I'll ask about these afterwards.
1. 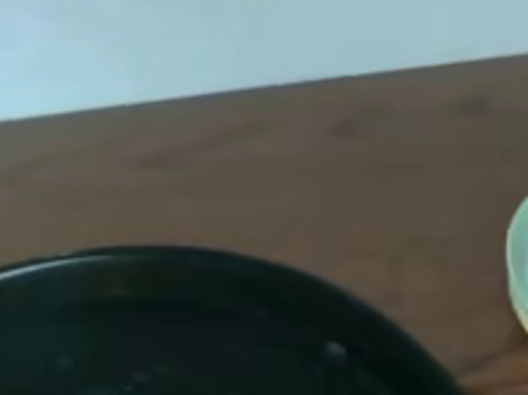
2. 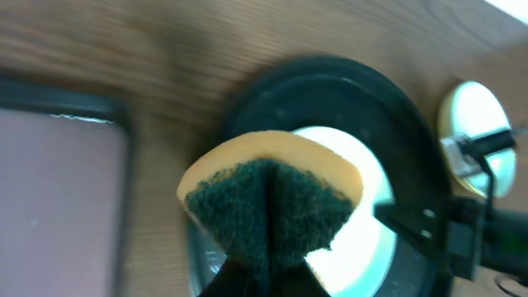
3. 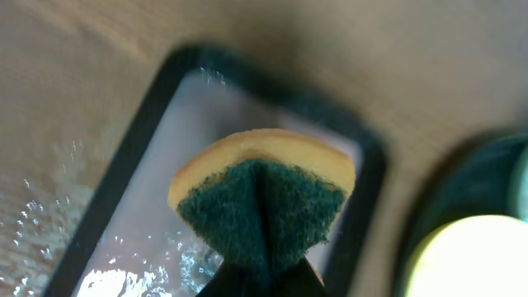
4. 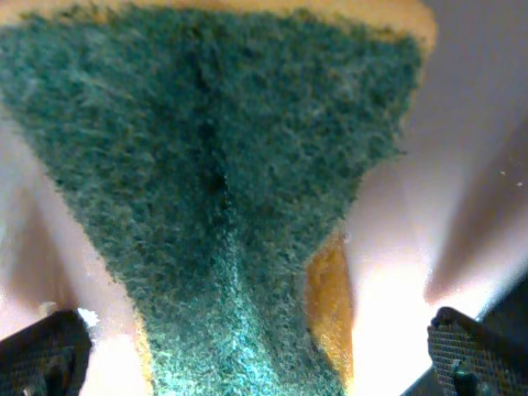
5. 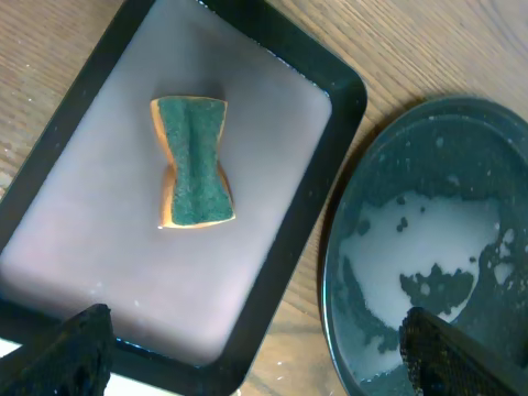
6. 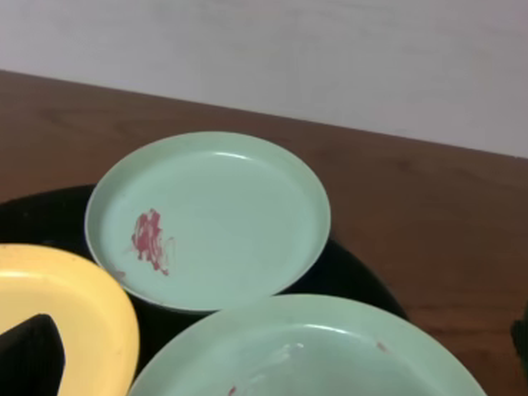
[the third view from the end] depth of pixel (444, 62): 66 millimetres
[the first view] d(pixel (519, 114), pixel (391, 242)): 169 millimetres
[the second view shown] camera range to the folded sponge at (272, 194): 70 millimetres
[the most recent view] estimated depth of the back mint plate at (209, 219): 377 millimetres
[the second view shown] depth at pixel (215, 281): 60 millimetres
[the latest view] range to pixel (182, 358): 264 millimetres
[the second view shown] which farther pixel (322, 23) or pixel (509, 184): Pixel (509, 184)
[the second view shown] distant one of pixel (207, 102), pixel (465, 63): Pixel (465, 63)
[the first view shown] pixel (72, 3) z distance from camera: 588 millimetres
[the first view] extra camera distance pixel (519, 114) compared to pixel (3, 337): 133 millimetres
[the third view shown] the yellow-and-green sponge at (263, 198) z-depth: 72 millimetres
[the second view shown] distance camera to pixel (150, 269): 209 millimetres
